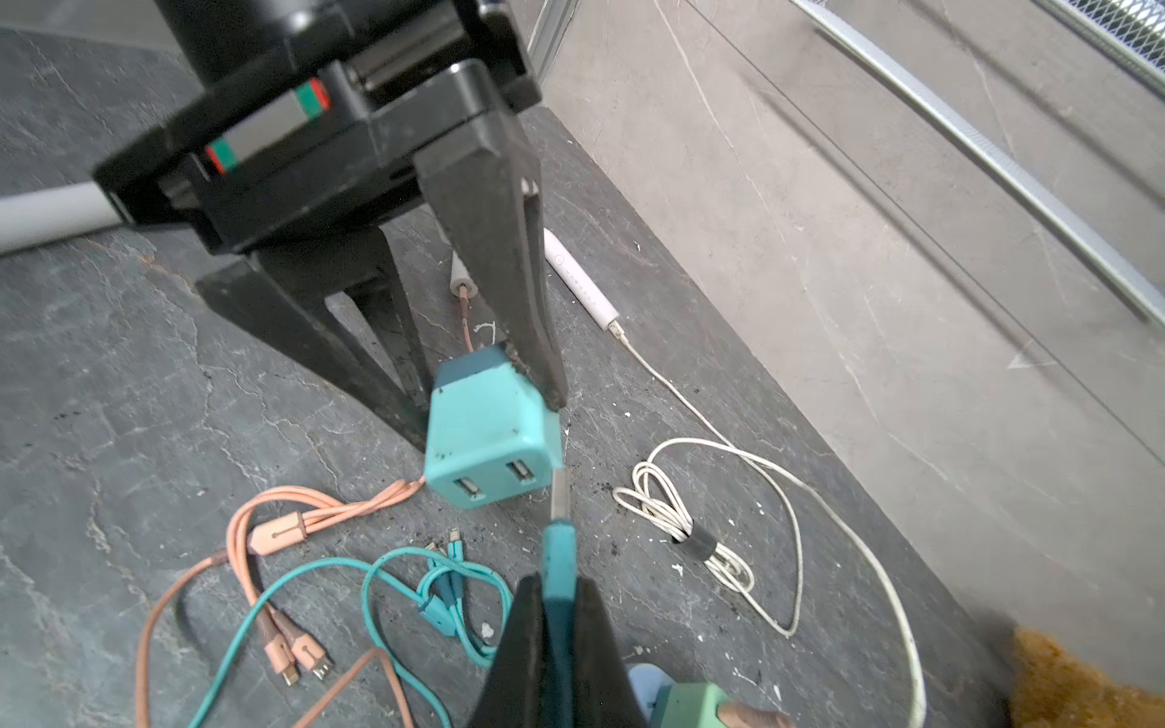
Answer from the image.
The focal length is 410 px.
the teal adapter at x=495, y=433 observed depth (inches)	5
